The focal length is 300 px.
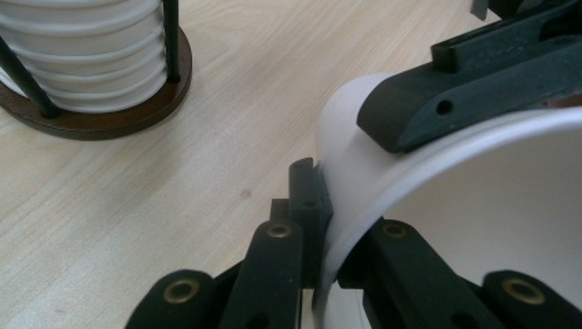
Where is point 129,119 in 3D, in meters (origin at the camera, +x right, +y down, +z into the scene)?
(-0.089, -0.025, 0.163)

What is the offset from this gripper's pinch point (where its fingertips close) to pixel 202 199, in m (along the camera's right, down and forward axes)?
(-0.060, 0.012, 0.056)

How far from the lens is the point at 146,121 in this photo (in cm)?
16.9

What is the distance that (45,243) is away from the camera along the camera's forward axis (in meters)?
0.139

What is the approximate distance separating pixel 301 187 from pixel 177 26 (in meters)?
0.110

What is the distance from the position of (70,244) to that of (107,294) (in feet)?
0.098

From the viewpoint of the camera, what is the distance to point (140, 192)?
0.527 ft

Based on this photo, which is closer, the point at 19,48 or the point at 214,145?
the point at 19,48

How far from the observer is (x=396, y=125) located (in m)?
0.067

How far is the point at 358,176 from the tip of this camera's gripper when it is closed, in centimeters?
3.5

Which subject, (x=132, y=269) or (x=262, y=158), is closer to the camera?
(x=132, y=269)

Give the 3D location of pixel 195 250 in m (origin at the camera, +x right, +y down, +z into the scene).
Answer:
(-0.051, 0.045, 0.158)

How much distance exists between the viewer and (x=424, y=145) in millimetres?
69

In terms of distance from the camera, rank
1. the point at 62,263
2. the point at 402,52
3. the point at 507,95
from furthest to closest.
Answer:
the point at 402,52 → the point at 62,263 → the point at 507,95

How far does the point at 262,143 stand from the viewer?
7.70 inches

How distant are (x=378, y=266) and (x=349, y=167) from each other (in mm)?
29

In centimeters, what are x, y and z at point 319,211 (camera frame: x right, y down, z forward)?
(0.7, 1.2, 7.7)

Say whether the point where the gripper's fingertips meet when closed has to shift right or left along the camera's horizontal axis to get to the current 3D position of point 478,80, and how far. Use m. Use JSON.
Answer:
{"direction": "right", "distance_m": 0.036}

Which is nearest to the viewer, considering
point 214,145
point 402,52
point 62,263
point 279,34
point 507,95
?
point 507,95

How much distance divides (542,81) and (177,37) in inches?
5.88

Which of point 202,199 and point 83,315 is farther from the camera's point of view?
point 202,199

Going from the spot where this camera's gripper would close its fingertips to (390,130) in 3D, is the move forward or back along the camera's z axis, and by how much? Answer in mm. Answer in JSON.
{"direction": "back", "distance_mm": 44}

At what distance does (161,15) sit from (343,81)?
14.7cm

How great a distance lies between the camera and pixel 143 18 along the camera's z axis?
5.00 inches

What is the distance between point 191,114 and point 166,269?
0.305 feet

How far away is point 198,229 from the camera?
16.2 centimetres

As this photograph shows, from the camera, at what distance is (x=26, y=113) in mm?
148
